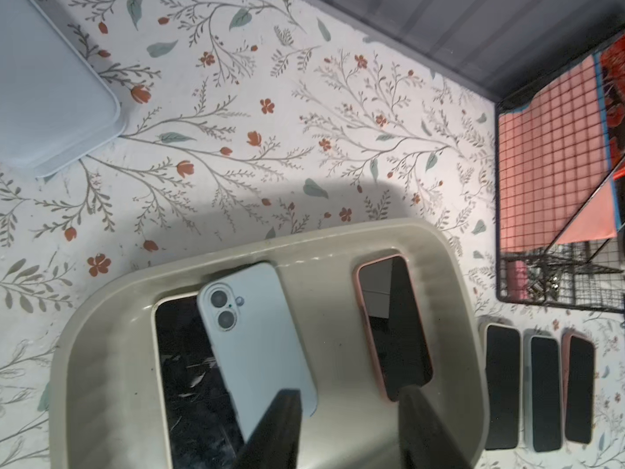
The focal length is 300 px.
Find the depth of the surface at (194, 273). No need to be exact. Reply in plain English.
The surface at (194, 273) appears at a camera distance of 26 centimeters.
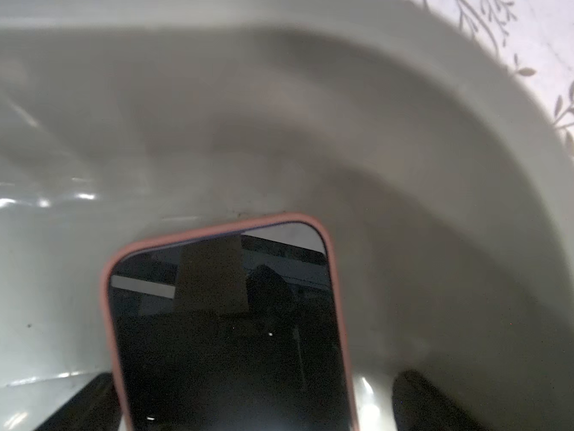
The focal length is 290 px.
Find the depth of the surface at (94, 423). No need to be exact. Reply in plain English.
The surface at (94, 423) appears at a camera distance of 7 centimeters.
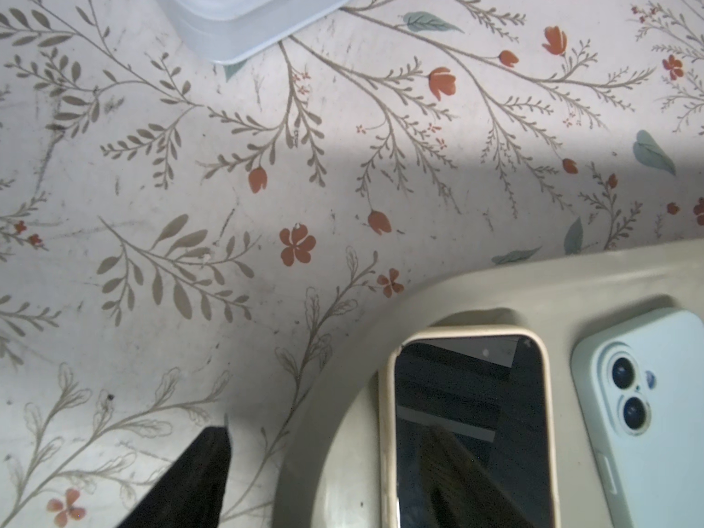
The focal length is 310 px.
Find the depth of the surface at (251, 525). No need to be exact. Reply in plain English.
The surface at (251, 525) appears at a camera distance of 12 centimeters.
